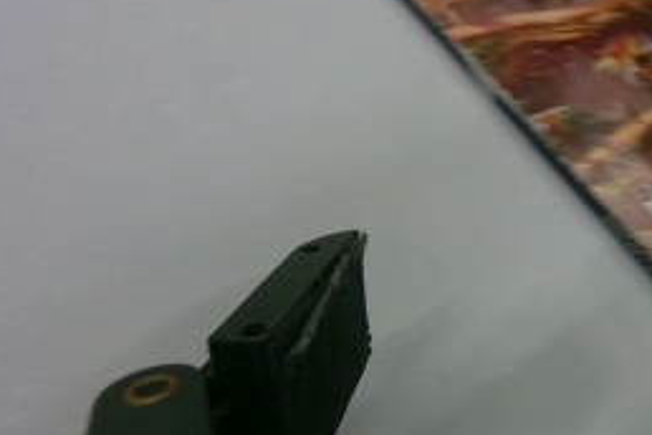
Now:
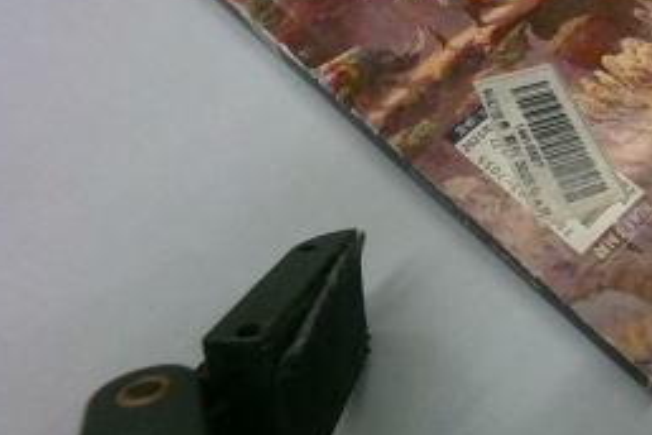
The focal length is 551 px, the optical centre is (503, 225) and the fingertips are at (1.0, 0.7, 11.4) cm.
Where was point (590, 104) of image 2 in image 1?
out of view
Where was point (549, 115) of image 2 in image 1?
out of view
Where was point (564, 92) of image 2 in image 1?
out of view
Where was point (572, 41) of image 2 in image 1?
out of view
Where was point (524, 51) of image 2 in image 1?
out of view
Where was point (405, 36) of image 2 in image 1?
[603, 105]
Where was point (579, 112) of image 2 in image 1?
out of view
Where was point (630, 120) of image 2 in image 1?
out of view
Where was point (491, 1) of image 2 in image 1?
out of view
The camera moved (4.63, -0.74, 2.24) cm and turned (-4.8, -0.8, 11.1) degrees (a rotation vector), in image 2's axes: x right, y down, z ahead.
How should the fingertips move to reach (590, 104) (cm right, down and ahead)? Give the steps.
Match in image 1: out of view, so can't triangulate
Depth ~ 12.3 cm
Right of the camera = (x - centre x) * depth / focal length = (590 - 503) * 12.3 / 551 = 1.9 cm
Down from the camera = (y - centre y) * depth / focal length = (104 - 225) * 12.3 / 551 = -2.7 cm
From the fingertips = (right, down, depth) - fingertips = (1.9, -2.7, 12.3) - (1.0, 0.7, 11.4) = (0.9, -3.4, 0.9) cm
Between the fingers? no
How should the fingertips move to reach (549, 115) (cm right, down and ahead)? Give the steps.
Match in image 1: out of view, so can't triangulate
Depth ~ 12.2 cm
Right of the camera = (x - centre x) * depth / focal length = (549 - 503) * 12.2 / 551 = 1.0 cm
Down from the camera = (y - centre y) * depth / focal length = (115 - 225) * 12.2 / 551 = -2.4 cm
From the fingertips = (right, down, depth) - fingertips = (1.0, -2.4, 12.2) - (1.0, 0.7, 11.4) = (0.0, -3.1, 0.8) cm
Between the fingers? no
